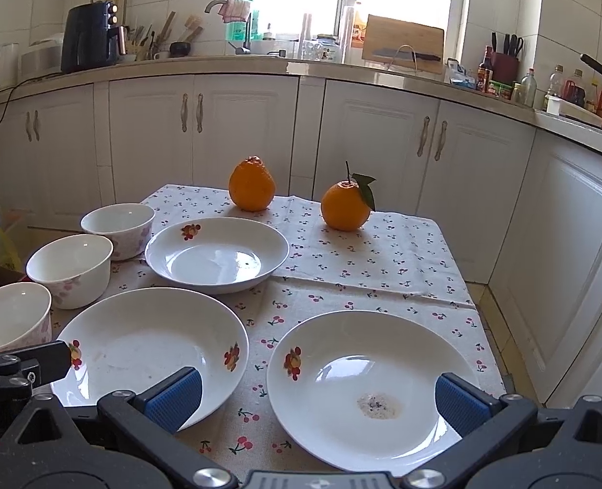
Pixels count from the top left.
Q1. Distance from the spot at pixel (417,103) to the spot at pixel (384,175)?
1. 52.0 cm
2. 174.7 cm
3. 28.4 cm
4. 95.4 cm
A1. 3

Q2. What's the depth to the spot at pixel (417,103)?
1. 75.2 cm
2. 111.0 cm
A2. 2

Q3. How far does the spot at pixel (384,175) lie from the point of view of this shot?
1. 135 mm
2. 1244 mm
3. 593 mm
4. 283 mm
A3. 2

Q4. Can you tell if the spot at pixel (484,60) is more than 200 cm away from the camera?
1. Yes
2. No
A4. 2

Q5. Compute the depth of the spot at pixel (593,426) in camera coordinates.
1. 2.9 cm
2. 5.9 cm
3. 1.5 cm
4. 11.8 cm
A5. 2

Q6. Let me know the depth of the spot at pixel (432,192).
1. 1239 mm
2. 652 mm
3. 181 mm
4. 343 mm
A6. 1

